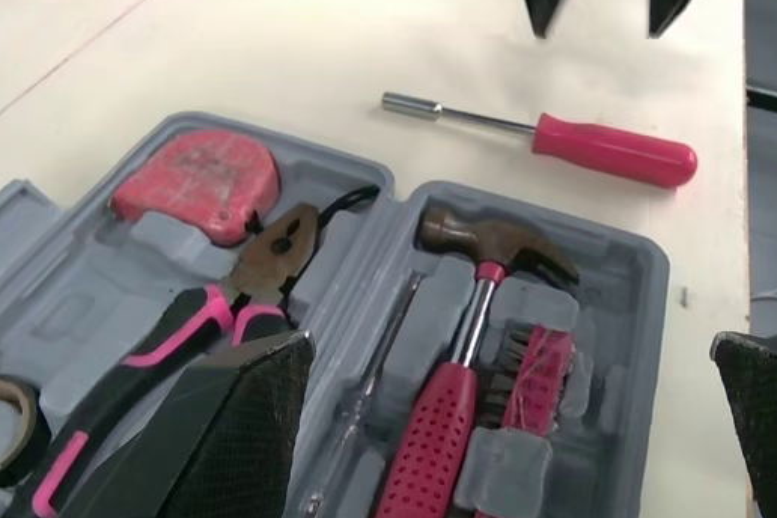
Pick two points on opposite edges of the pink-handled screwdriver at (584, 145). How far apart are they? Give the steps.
Physical span ≈ 17.5 cm
Opposite edges: (383, 100), (695, 170)
Apparent span = √((695 − 383)² + (170 − 100)²) = 320 px
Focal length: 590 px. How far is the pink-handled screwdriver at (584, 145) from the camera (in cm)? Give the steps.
Depth = focal length × physical span ÷ apparent span = 590 × 17.5 ÷ 320 = 32.3 cm
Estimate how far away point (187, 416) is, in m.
0.065
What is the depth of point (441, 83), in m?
0.355
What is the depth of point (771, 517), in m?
0.085
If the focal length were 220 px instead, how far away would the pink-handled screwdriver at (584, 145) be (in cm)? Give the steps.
Depth = focal length × physical span ÷ apparent span = 220 × 17.5 ÷ 320 = 12.0 cm
